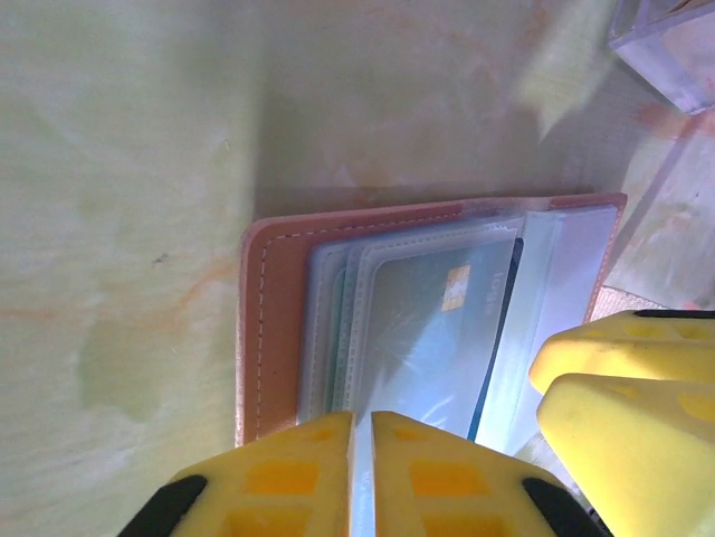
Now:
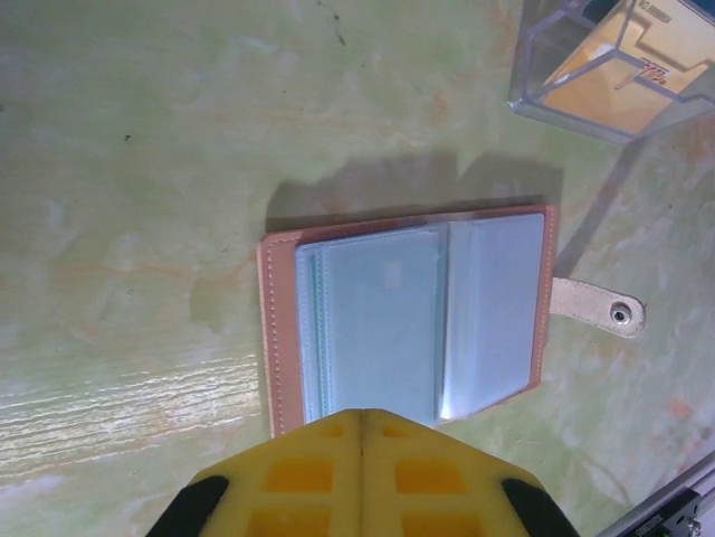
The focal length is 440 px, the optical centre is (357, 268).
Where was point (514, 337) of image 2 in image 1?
hidden
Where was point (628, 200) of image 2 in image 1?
[671, 186]
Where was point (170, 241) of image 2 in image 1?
[24, 242]
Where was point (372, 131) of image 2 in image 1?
[445, 43]
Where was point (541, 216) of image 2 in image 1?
[615, 210]
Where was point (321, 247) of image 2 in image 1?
[352, 257]
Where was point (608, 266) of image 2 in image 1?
[637, 264]
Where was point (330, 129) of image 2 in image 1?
[381, 24]
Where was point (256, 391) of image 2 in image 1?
hidden
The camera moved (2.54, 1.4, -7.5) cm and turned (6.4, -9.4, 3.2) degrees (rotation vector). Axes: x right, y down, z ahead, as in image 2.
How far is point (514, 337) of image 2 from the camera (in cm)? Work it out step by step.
Same point in image 1: hidden, so can't triangulate
Depth ≈ 22.3 cm
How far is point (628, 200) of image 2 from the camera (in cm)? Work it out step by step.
Same point in image 1: (671, 186)
Lens distortion: small
Without the rotation = (671, 186) rotated by (-6.4, 9.4, -3.2) degrees = (783, 206)
Parallax in x = 783 - 628 = 155 px
Pixels from centre = 783 - 357 = 426 px
Depth = (focal length · move right - pixels from centre · move ahead) / parallax = (440 · 2.54 - 426 · (-7.5)) / 155 = (1117.6 - (-3195)) / 155 = 4312.6 / 155 = 27.8 cm
